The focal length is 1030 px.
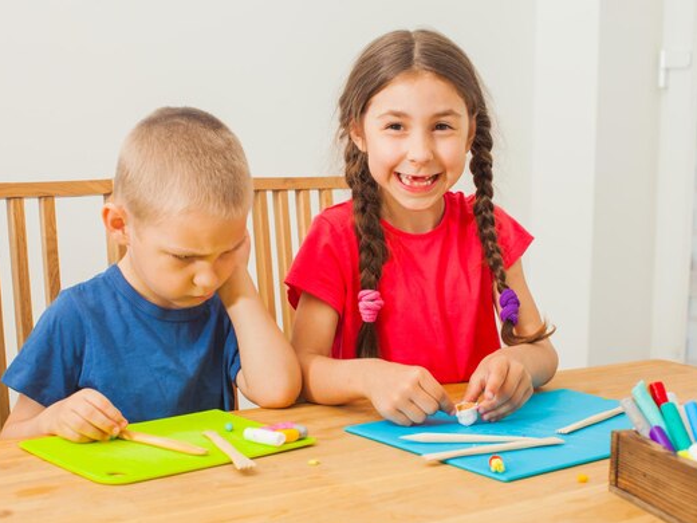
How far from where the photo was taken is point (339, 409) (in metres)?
1.26

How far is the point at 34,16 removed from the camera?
234 centimetres

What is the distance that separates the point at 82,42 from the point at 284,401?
1421mm

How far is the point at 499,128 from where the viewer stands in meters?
3.18

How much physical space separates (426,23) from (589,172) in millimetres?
659

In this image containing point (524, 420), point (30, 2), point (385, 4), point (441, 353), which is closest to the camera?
point (524, 420)

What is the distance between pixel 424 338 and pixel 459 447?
1.62 ft

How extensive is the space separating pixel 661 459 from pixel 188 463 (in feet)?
1.44

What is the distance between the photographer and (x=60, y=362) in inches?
51.2

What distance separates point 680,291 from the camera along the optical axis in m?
3.19

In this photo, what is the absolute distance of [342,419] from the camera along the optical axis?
1.21m

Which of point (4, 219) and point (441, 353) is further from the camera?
point (4, 219)

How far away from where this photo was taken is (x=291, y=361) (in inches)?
52.6

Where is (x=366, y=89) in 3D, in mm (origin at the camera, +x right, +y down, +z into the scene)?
(26, -252, 1509)

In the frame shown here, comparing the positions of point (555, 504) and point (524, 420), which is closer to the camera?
point (555, 504)

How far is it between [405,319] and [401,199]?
0.19m

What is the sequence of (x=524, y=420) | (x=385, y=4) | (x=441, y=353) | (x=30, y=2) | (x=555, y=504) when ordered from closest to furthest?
(x=555, y=504), (x=524, y=420), (x=441, y=353), (x=30, y=2), (x=385, y=4)

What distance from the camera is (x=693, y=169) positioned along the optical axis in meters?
3.11

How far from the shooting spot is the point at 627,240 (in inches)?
126

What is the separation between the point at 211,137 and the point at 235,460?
458mm

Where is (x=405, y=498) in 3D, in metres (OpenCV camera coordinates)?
(0.05, 0.21, 0.90)

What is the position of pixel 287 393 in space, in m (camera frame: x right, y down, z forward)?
(-0.08, 0.16, 1.29)

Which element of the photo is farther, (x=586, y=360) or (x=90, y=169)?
(x=586, y=360)
